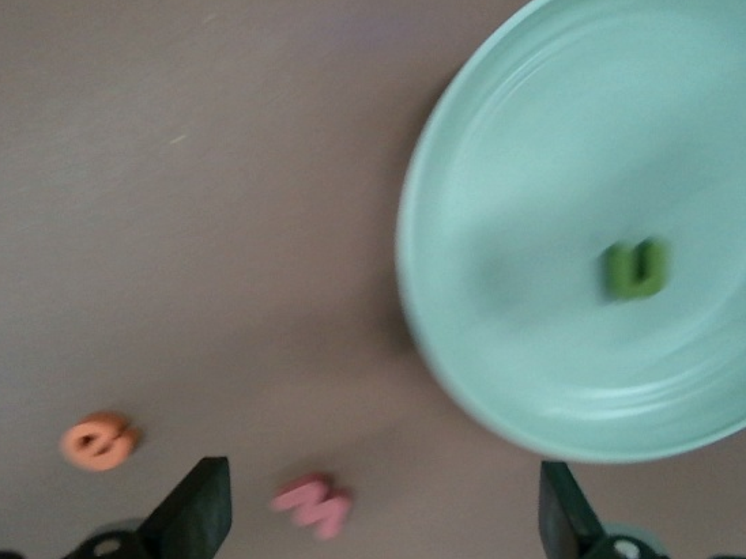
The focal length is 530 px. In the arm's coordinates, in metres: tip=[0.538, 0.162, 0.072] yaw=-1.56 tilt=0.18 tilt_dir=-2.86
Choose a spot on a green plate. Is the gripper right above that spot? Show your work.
Green plate: pixel (667, 98)
Spot straight below the gripper: (389, 363)
Offset right in the picture ≈ 0.111 m
Offset up in the picture ≈ 0.113 m
Picture right, in the arm's axes = (cos(yaw), sin(yaw)) = (cos(-1.56), sin(-1.56)) = (0.011, -1.000)
Picture up, in the arm's axes = (-sin(yaw), cos(yaw)) = (1.000, 0.011)
Move = offset right × picture right + offset up × picture up = 0.111 × (0.011, -1.000) + 0.113 × (1.000, 0.011) = (0.114, -0.110) m
Goal = tip + move = (0.538, 0.162) + (0.114, -0.110) = (0.652, 0.052) m
Length of the move = √(0.114² + (-0.110)²) = 0.158 m
Lined up (within 0.02 m)? 0.158 ≥ 0.02, so no
